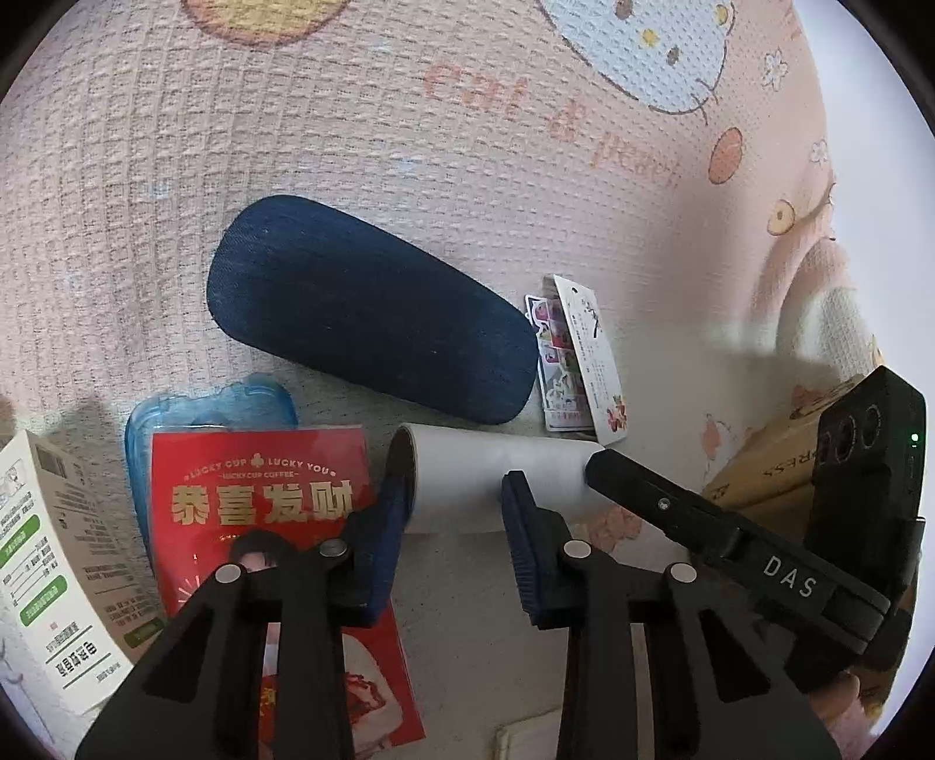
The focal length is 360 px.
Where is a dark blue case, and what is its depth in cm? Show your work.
Pixel: (369, 316)
Opposite edges: (350, 383), (403, 239)
Size in pixels = sqrt((403 - 350)^2 + (383 - 239)^2) = 153 px
Real size ≈ 5.7 cm
Depth = focal length * real size / size in pixels = 360 * 5.7 / 153 = 13.4 cm
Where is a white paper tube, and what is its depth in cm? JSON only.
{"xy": [468, 468], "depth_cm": 12.2}
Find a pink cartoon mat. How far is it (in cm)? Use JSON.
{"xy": [293, 147], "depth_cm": 9.2}
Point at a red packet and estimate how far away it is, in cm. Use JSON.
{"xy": [263, 503], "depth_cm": 10.6}
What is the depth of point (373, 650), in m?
0.109
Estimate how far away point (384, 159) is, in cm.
11.7
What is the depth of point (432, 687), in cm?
11.3
